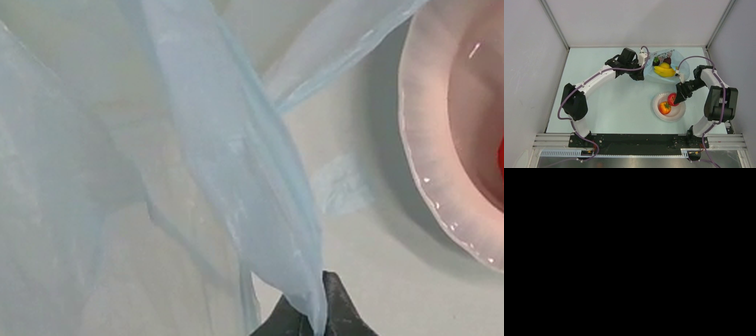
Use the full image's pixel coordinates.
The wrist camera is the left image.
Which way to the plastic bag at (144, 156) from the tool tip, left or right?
left
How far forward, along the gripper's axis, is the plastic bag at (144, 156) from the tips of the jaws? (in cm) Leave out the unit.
13.3
